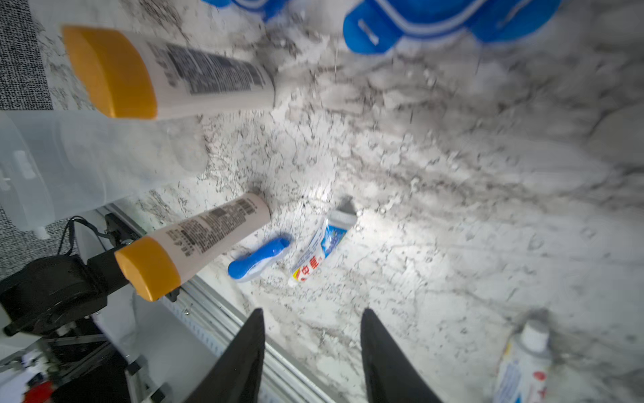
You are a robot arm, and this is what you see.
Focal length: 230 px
**Question:** If I'm looking through this camera, how far away is the white bottle seen at x=526, y=360, in centimetres?
**Answer:** 15.4

**Question:** Does the white bottle seen at x=526, y=360 sit on the left-hand side of the gripper in this picture? Answer yes or no.
**Answer:** no

**Question:** vertical distance from gripper axis to the white bottle seen at x=526, y=360 (tool frame), in centimetres? Count down as positive.
**Answer:** 7.5

